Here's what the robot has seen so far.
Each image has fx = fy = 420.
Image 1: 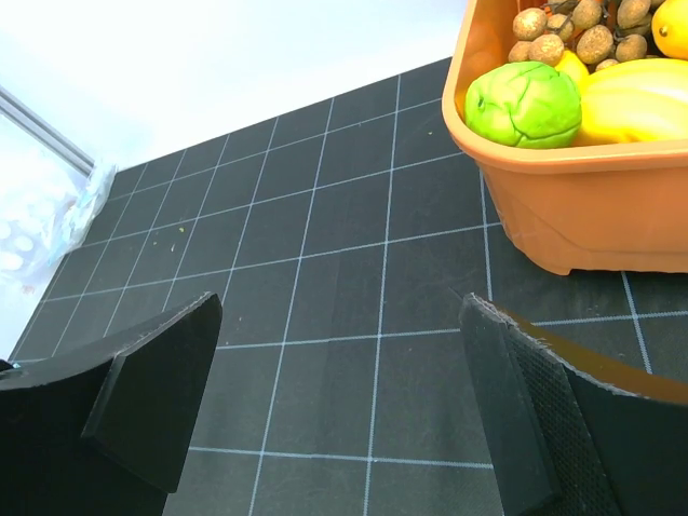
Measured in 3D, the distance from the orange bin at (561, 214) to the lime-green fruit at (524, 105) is 7.3cm.
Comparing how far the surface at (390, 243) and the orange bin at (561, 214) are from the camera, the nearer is the orange bin at (561, 214).
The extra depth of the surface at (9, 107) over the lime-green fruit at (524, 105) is 52.2cm.
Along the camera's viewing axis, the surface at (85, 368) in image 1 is 7.9cm out.
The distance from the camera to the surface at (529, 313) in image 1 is 34.9cm.
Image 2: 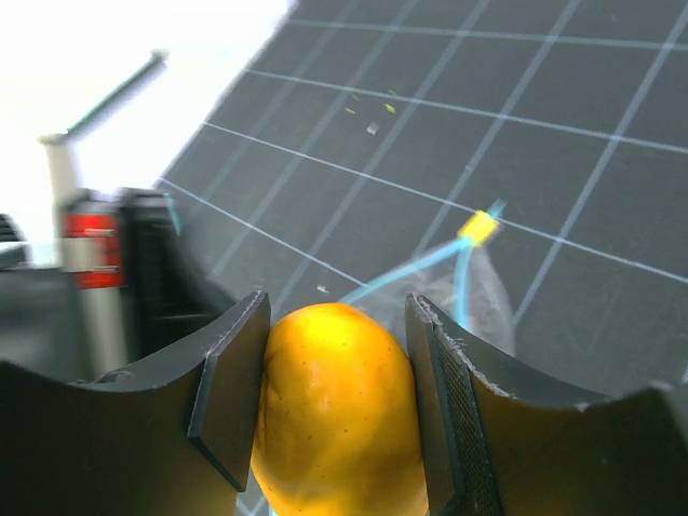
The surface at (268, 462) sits 12.0cm from the camera.
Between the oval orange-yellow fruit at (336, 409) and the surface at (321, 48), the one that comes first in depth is the oval orange-yellow fruit at (336, 409).
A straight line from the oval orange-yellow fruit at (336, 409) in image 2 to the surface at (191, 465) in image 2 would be 4.7cm long.
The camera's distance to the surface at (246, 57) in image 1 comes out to 63.6cm.
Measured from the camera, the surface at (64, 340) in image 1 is 63.2cm away.
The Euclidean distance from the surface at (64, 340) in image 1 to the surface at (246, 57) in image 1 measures 50.8cm.
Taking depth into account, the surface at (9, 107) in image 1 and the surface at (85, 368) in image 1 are 93.5cm apart.
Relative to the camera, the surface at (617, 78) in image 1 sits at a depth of 27.9cm.
